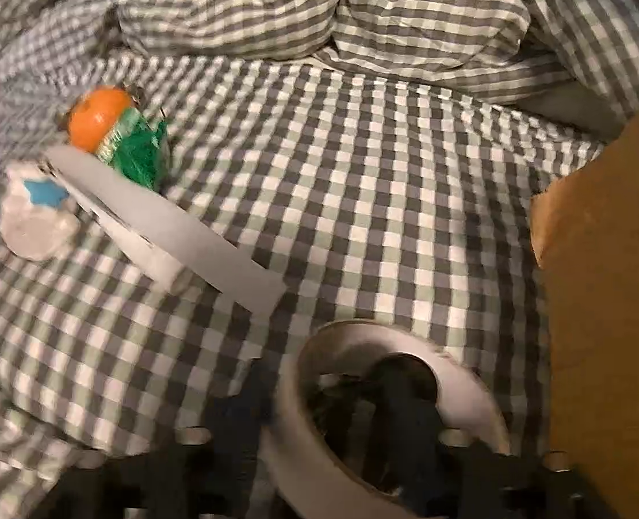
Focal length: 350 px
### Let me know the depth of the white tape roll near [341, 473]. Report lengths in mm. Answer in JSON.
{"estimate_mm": 75}

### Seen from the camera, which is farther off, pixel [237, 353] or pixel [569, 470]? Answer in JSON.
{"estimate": "pixel [237, 353]"}

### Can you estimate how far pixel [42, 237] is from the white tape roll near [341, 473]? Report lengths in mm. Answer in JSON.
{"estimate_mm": 200}

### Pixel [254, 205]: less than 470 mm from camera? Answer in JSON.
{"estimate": true}

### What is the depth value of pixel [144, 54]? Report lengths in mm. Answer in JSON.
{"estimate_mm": 312}

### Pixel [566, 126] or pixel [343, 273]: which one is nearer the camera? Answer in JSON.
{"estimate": "pixel [343, 273]"}

